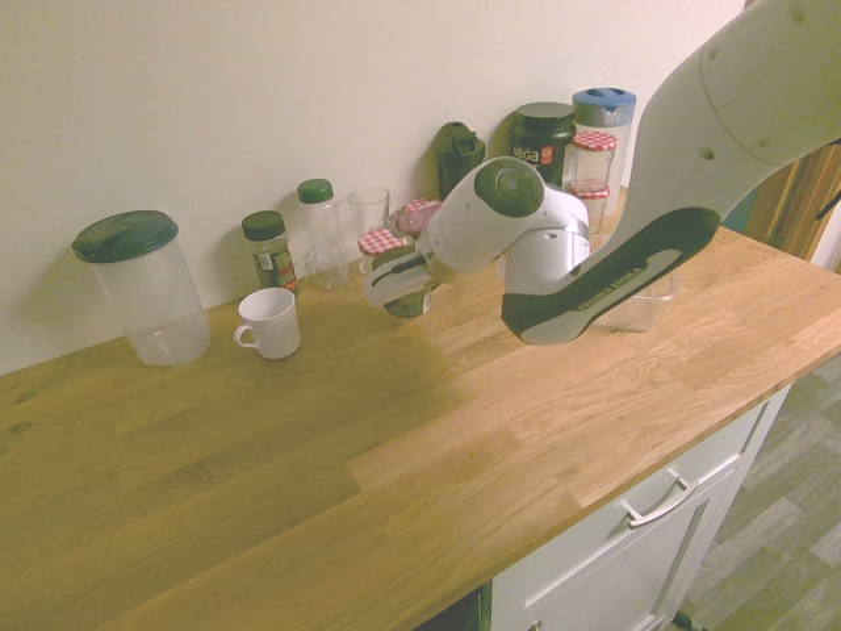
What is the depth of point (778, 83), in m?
0.279
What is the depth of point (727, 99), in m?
0.301
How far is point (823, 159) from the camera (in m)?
0.307
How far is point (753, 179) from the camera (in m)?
0.323
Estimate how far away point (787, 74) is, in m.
0.275
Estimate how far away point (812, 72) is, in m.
0.268
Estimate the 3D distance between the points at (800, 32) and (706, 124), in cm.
6.1
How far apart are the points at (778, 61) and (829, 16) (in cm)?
2.6
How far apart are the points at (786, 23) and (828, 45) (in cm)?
2.5
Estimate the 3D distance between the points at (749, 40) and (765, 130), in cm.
5.1
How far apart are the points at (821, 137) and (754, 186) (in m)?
0.045
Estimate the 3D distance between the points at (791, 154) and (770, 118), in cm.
2.8
